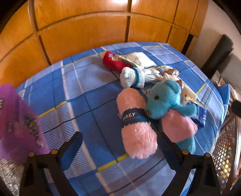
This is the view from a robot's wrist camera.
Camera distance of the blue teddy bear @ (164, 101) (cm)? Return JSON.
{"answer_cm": 13.4}
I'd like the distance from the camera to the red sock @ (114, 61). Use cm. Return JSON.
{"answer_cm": 23.1}
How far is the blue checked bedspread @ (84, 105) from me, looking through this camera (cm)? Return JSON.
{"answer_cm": 19.1}
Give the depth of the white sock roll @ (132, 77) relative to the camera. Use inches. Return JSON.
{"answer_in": 7.8}
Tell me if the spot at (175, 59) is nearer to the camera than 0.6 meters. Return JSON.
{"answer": true}
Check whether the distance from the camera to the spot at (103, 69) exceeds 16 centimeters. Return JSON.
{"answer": true}
